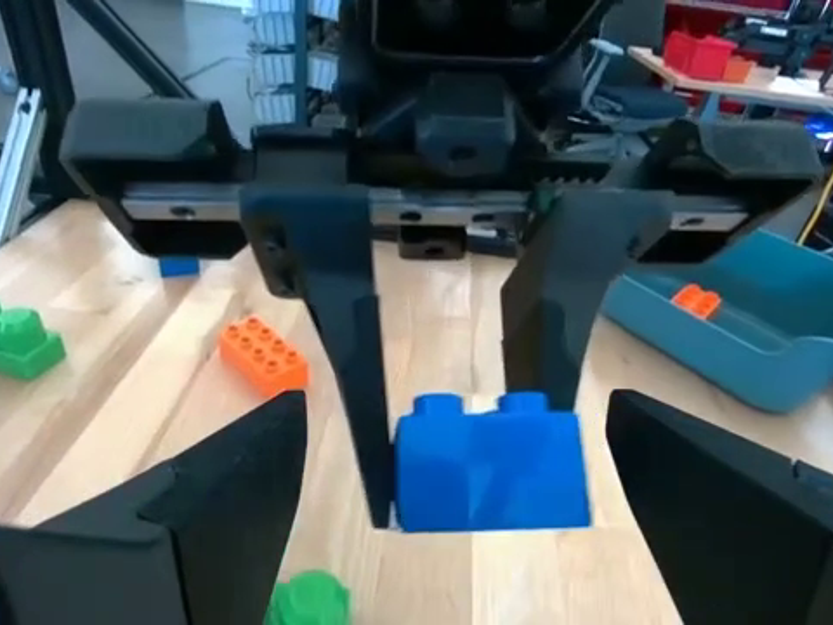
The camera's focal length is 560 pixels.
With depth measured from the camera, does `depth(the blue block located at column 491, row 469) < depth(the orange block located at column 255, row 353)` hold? Yes
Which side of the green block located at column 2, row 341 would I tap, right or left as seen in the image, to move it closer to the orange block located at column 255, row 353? Left
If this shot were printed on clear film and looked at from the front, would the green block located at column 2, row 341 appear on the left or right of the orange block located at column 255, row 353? Left
